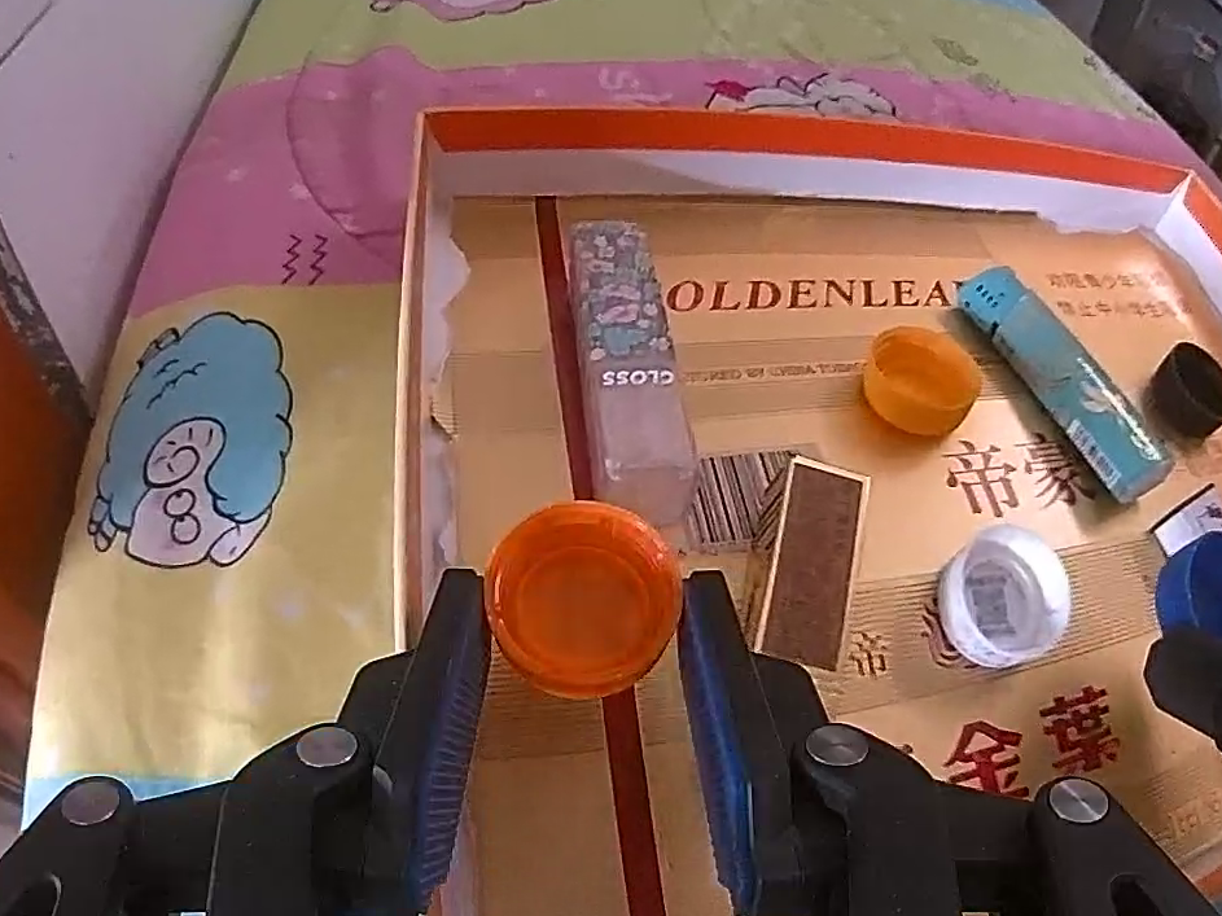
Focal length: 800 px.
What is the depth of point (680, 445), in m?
0.159
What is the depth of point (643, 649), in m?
0.119
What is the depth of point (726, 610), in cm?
10.7
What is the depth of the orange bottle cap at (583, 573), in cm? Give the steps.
Actual span: about 3.2 cm
Edges: (583, 499), (583, 700)
Span in the image = 700 - 499 = 201 px
Depth = focal length * actual span / span in the image = 800 * 3.2 / 201 = 12.7 cm
